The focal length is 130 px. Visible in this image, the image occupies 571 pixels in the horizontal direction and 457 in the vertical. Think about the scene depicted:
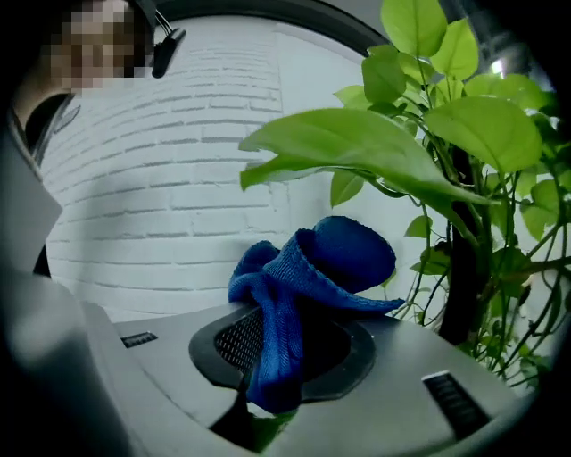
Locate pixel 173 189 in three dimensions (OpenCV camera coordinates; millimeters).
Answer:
(-281, -96, 277)

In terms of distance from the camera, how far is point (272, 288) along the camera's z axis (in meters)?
0.088

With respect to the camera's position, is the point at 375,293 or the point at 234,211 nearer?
the point at 234,211

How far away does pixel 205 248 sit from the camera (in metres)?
0.295

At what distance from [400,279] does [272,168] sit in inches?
30.19

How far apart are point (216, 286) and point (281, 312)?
0.287 m

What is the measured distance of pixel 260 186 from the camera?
13.53 inches

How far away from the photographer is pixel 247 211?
13.01 inches

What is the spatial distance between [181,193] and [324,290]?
372 mm

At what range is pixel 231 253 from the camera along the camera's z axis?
31.3 centimetres

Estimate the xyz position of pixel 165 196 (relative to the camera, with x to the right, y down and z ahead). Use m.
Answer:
(-0.301, -0.077, 0.269)

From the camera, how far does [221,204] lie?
1.025 ft

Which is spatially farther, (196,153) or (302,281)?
(196,153)

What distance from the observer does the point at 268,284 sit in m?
0.089

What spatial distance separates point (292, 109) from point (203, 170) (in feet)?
1.219

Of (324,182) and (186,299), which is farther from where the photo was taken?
(324,182)

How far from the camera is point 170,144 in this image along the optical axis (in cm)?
27.4

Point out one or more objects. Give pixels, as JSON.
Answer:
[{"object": "big leaf", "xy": [357, 144]}]
